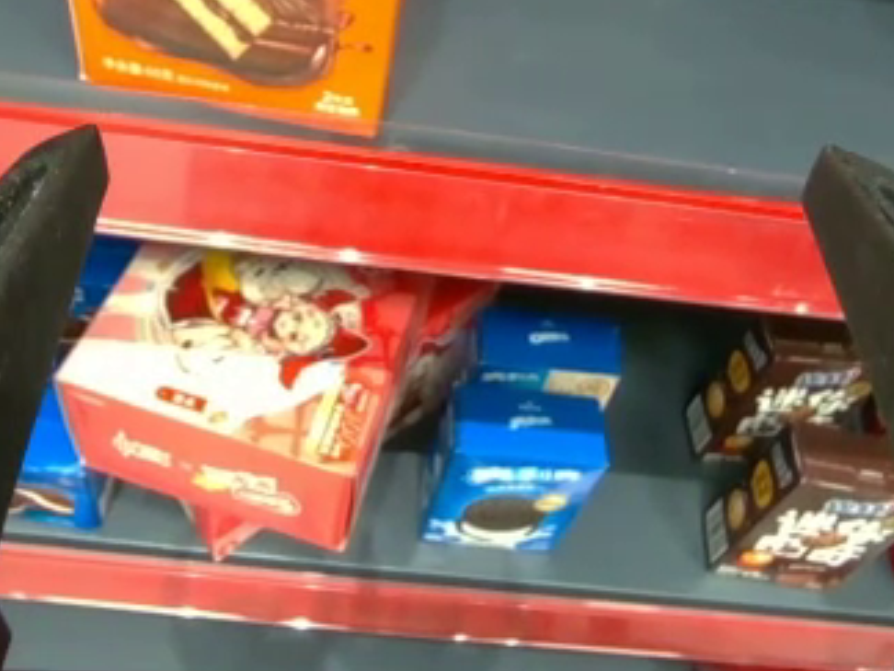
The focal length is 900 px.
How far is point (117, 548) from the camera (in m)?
0.59
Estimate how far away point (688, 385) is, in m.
0.72
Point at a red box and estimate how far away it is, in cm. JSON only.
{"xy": [233, 363], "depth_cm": 44.1}
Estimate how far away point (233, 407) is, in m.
0.43
